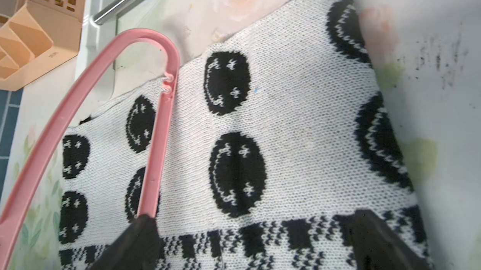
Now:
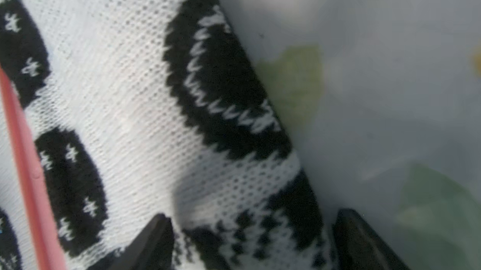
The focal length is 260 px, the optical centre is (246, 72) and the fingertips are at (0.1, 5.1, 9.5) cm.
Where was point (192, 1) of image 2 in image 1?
[376, 98]
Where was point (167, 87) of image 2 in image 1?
[353, 135]
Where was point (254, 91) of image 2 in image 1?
[399, 152]
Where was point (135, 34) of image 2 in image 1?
[340, 103]
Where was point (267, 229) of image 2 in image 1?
[400, 225]
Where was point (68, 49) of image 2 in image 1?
[272, 93]
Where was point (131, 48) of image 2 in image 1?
[334, 109]
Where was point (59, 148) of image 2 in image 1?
[238, 145]
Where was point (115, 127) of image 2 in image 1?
[299, 145]
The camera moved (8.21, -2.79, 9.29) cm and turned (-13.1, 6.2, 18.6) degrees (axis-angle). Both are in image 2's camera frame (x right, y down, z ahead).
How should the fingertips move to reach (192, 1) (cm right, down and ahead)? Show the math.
In image 1: (376, 98)
Lens distortion: small
Without the rotation = (376, 98) rotated by (13.1, -6.2, -18.6) degrees = (337, 2)
Parallax in x = 337 - 192 = 145 px
Pixels from centre = 337 - 246 = 91 px
Depth = (focal length * move right - pixels from centre * move ahead) / parallax = (260 * 8.21 - 91 * 9.29) / 145 = (2134.6 - 845.39) / 145 = 1289.21 / 145 = 8.9 cm
Right of the camera = (x - centre x) * depth / focal length = (192 - 246) * 8.9 / 260 = -1.8 cm
Down from the camera = (y - centre y) * depth / focal length = (1 - 72) * 8.9 / 260 = -2.4 cm
Offset = (right, down, depth) - fingertips = (-1.8, -2.4, 8.9) - (0.1, 5.1, 9.5) = (-1.9, -7.5, -0.6) cm
If I closed now, would that point be between the fingertips? no
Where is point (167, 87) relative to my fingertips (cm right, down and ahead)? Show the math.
In image 1: (353, 135)
Lens distortion: small
Without the rotation = (353, 135) rotated by (13.1, -6.2, -18.6) degrees = (325, 43)
Parallax in x = 325 - 167 = 158 px
Pixels from centre = 325 - 246 = 79 px
Depth = (focal length * move right - pixels from centre * move ahead) / parallax = (260 * 8.21 - 79 * 9.29) / 158 = (2134.6 - 733.91) / 158 = 1400.69 / 158 = 8.9 cm
Right of the camera = (x - centre x) * depth / focal length = (167 - 246) * 8.9 / 260 = -2.7 cm
Down from the camera = (y - centre y) * depth / focal length = (87 - 72) * 8.9 / 260 = 0.5 cm
Offset = (right, down, depth) - fingertips = (-2.7, 0.5, 8.9) - (0.1, 5.1, 9.5) = (-2.8, -4.6, -0.6) cm
If I closed now, would that point be between the fingertips? no
